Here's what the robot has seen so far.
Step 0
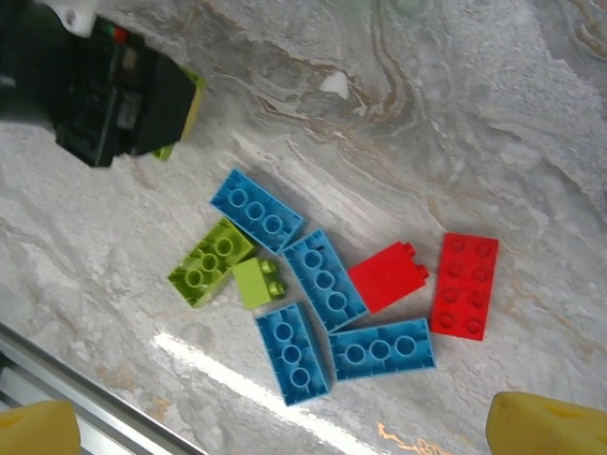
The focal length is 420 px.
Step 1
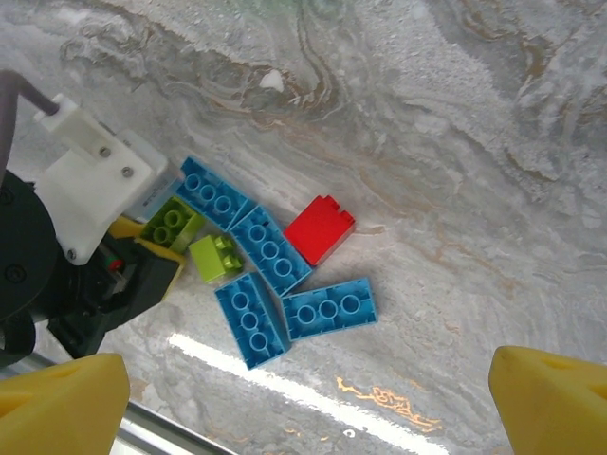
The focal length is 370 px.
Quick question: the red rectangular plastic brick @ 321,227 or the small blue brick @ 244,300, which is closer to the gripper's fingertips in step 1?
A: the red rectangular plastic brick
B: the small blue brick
A
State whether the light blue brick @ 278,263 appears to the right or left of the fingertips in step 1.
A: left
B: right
A
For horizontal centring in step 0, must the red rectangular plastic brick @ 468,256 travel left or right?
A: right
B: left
B
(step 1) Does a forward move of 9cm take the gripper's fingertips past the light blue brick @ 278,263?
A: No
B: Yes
A
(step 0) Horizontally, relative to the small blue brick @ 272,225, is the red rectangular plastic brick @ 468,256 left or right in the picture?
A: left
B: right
B
